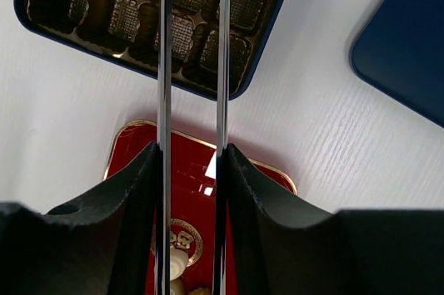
Q1. The flat dark blue lid at pixel (421,53), left or right of the fingertips, and how much? Round it.
A1. Measured left/right from the fingertips, the flat dark blue lid at pixel (421,53) sits 0.17 m to the right.

